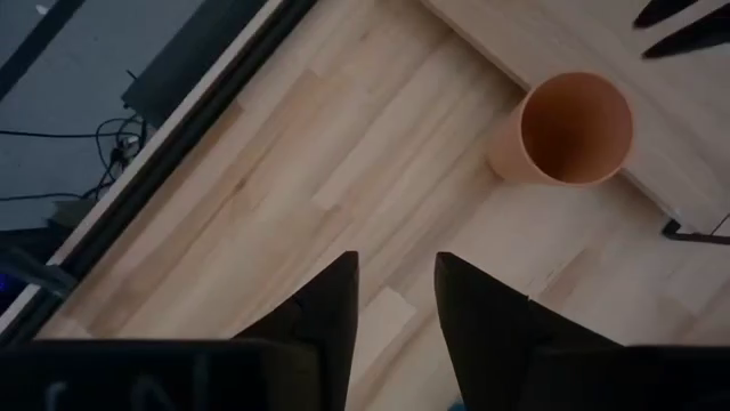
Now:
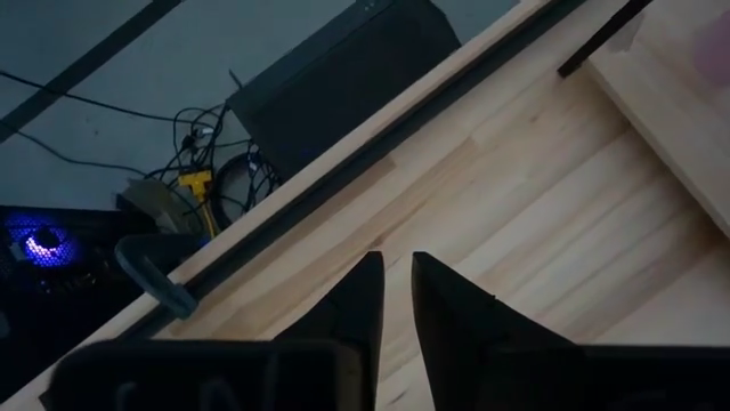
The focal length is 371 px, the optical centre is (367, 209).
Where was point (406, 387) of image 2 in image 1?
hidden
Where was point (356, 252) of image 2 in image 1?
[223, 200]
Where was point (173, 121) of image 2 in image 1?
[96, 136]
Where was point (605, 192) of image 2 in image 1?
[443, 94]
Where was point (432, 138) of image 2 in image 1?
[273, 76]
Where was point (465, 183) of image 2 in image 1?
[312, 112]
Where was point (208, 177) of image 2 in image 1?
hidden
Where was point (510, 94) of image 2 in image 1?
[338, 18]
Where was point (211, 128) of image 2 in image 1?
[136, 136]
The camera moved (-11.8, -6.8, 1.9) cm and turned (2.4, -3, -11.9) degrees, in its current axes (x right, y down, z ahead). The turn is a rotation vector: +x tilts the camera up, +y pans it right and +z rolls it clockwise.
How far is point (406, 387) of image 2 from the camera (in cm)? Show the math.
In image 1: hidden, so can't triangulate
Depth ≈ 37.1 cm
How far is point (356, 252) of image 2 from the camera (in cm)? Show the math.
In image 1: (223, 200)
Lens distortion: small
With the camera's turn undone = (223, 200) rotated by (-2.4, 3, 11.9) degrees = (248, 189)
Parallax in x = 248 - 356 = -108 px
Pixels from centre = 248 - 367 = -119 px
Depth = (focal length * move right - pixels from centre * move ahead) / parallax = (371 * (-11.8) - (-119) * 1.9) / (-108) = (-4377.8 - (-226.1)) / (-108) = -4151.7 / (-108) = 38.4 cm
